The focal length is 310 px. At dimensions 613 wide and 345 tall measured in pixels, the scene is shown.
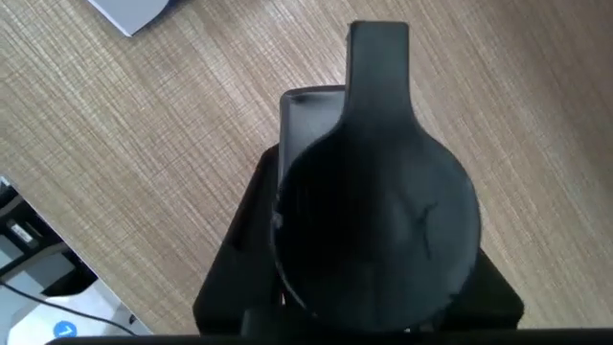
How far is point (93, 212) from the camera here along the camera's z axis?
0.166 metres

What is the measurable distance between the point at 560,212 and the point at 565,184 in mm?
18

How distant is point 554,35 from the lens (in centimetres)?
18.5

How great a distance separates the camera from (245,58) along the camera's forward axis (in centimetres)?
16.7

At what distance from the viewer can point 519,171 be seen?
0.190 meters

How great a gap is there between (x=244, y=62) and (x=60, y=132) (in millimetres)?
102

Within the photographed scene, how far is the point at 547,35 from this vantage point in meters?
0.184

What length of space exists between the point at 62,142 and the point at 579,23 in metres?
0.301

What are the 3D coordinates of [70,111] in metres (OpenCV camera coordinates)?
(-0.121, -0.031, 0.160)

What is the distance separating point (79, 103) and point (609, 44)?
0.306 metres

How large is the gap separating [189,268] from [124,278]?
3.5cm

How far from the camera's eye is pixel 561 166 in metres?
0.193

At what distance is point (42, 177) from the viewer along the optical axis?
16.1 centimetres

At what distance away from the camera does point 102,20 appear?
0.157 m

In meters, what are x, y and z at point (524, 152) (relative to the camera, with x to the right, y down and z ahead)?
(0.135, -0.011, 0.190)

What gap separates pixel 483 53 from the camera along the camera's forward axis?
0.594 feet

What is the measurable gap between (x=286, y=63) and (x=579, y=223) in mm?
210

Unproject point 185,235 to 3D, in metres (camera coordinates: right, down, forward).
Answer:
(-0.066, 0.035, 0.172)
